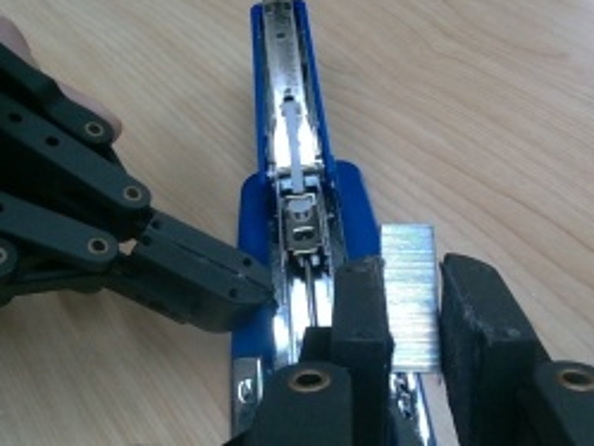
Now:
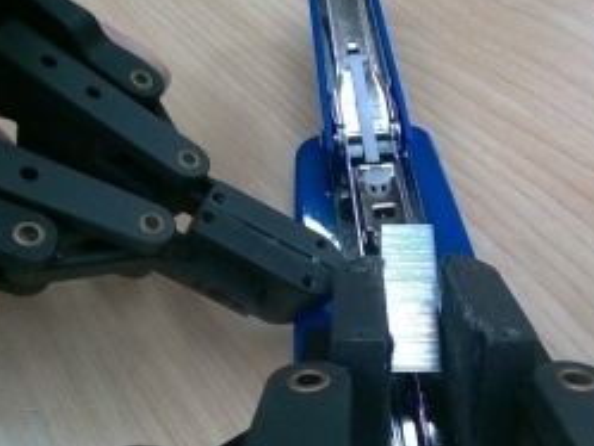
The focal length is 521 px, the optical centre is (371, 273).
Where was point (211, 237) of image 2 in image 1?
[149, 257]
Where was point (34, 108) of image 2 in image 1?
[3, 155]
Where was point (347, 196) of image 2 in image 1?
[275, 222]
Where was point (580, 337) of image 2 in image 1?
hidden
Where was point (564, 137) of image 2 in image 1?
[481, 167]
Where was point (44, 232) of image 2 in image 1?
[6, 253]
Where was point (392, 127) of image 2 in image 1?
[316, 163]
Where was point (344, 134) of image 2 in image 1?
[275, 170]
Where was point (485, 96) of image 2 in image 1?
[414, 133]
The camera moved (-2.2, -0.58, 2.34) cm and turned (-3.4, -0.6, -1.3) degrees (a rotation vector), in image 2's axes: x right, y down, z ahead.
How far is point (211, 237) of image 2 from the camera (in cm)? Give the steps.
In image 1: (149, 257)
Lens distortion: small
Corrected for the turn = (149, 257) rotated by (3.4, 0.6, 1.3) degrees = (155, 221)
Shift in x = 155 - 211 = -56 px
Pixels from centre = 155 - 371 = -216 px
Depth = (focal length · move right - pixels from centre · move ahead) / shift = (521 · (-2.2) - (-216) · 2.34) / (-56) = (-1146.2 - (-505.44)) / (-56) = -640.76 / (-56) = 11.4 cm
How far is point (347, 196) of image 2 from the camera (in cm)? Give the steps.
In image 1: (275, 222)
Lens distortion: small
Corrected for the turn = (275, 222) rotated by (3.4, 0.6, 1.3) degrees = (281, 189)
Shift in x = 281 - 347 = -66 px
Pixels from centre = 281 - 371 = -90 px
Depth = (focal length · move right - pixels from centre · move ahead) / shift = (521 · (-2.2) - (-90) · 2.34) / (-66) = (-1146.2 - (-210.6)) / (-66) = -935.6 / (-66) = 14.2 cm
